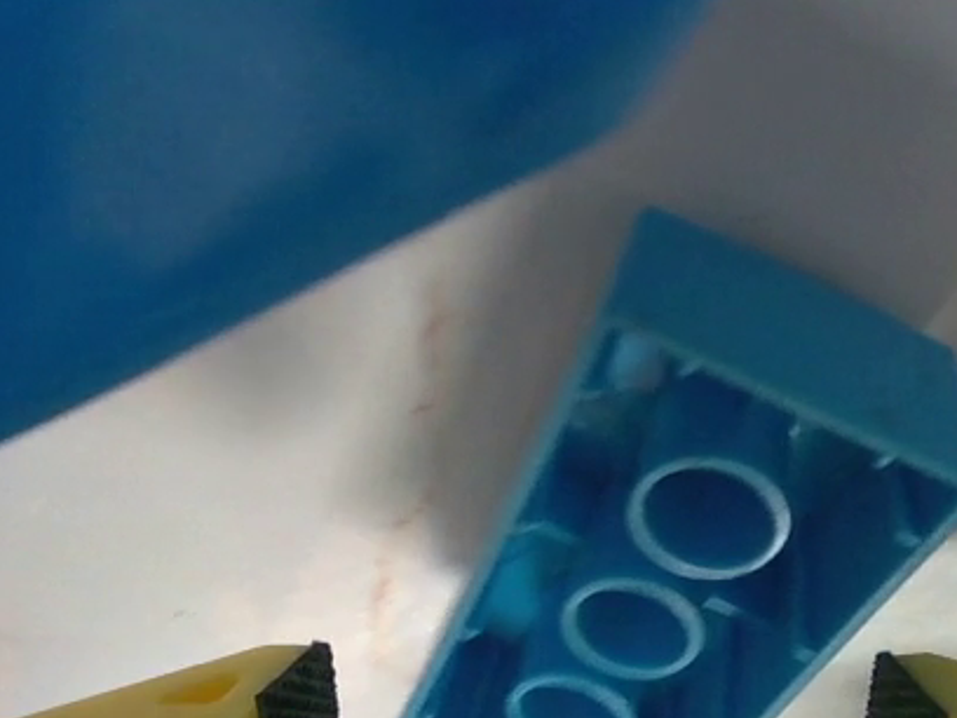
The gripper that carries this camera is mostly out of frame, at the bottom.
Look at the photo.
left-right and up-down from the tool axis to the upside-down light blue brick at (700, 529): right by 8 mm and up by 22 mm
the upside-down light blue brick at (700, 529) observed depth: 83 mm
